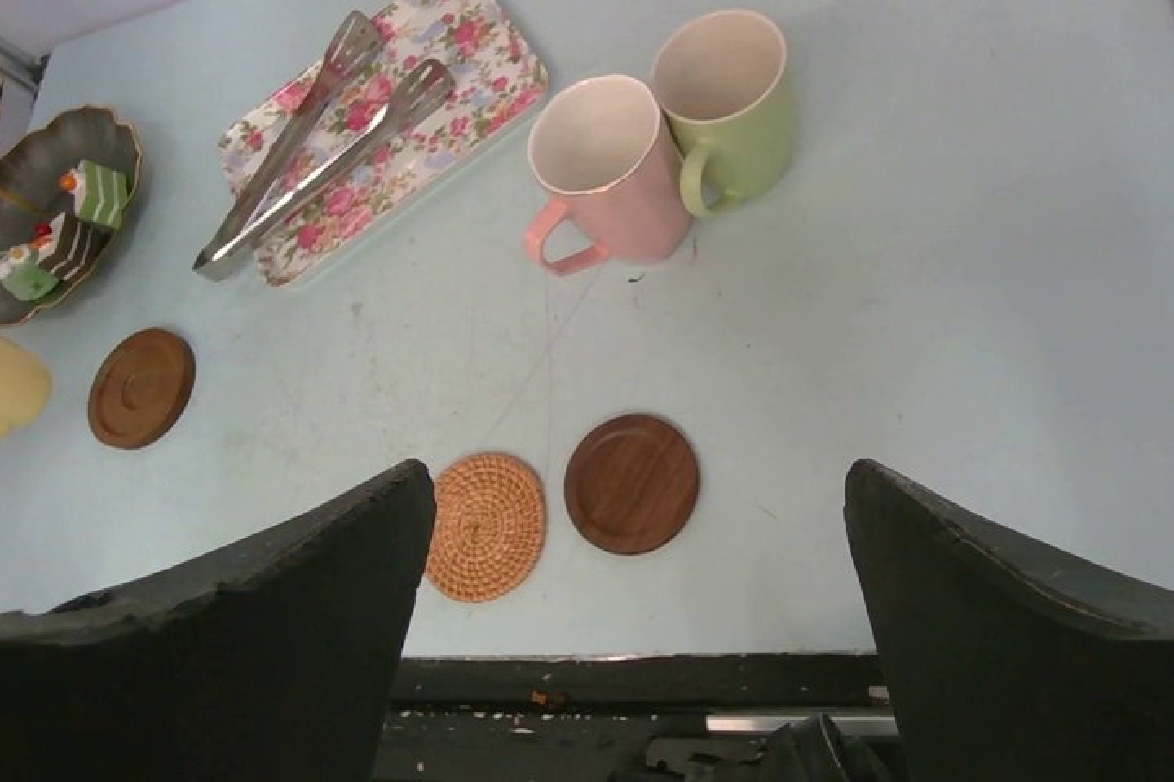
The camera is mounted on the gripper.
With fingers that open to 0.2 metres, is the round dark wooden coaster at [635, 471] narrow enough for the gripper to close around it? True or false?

true

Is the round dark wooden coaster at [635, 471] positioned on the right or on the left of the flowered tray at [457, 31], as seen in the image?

right

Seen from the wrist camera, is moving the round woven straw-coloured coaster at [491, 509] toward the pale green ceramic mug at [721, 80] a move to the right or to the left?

right

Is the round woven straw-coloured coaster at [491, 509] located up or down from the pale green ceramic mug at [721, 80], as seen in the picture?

down

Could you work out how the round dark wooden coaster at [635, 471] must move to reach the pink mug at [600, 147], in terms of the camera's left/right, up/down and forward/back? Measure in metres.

0.022 metres to the left, 0.205 metres up and 0.009 metres back

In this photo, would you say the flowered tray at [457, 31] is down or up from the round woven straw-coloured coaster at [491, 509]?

up

